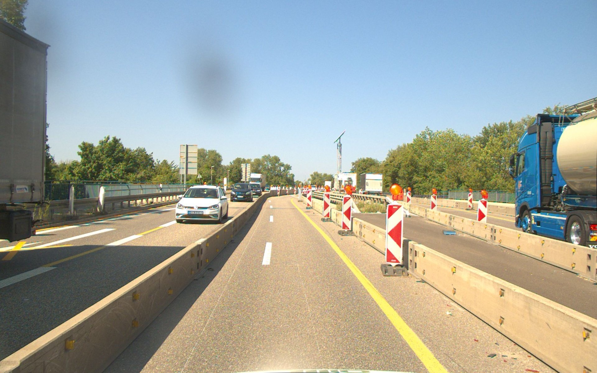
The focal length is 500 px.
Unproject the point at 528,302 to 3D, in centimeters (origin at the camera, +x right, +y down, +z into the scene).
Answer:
(218, 111, 488)

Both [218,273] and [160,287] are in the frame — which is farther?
[218,273]

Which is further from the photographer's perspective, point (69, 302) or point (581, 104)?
point (581, 104)

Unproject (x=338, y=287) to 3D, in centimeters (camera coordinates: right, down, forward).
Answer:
(52, 149, 753)

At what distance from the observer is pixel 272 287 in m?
7.54

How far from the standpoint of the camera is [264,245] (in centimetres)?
1290

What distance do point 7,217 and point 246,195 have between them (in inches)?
1388

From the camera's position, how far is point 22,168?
8.92m

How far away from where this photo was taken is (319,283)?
7.90 m

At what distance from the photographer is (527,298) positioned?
489 centimetres

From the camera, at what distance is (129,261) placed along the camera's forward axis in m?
9.89

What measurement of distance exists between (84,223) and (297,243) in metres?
9.44

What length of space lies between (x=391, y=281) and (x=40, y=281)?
5486 millimetres

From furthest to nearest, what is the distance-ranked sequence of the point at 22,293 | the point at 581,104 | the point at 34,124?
the point at 581,104, the point at 34,124, the point at 22,293

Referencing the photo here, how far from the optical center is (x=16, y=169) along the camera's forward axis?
8650mm

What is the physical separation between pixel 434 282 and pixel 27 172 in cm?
732

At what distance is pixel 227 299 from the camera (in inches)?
263

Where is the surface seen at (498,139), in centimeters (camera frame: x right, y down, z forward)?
(2581, -560, 6627)

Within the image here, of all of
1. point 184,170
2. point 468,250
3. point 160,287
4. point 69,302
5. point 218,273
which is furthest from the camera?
point 184,170

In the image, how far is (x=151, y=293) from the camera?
5.36 metres

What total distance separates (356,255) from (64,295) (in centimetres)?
618

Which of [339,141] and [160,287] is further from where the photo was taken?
[339,141]

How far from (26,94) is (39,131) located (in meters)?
0.83
